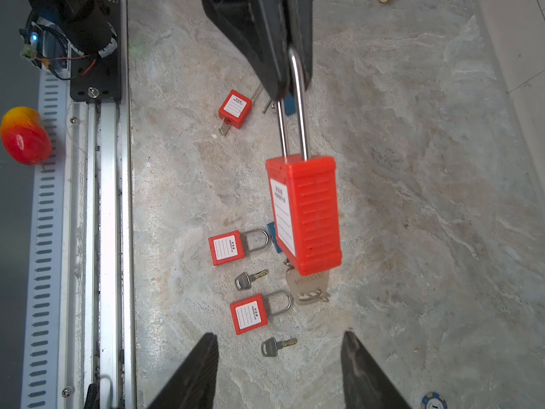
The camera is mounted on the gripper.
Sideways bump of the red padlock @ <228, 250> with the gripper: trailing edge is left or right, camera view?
right
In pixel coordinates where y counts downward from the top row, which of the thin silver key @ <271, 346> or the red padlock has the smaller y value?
the red padlock
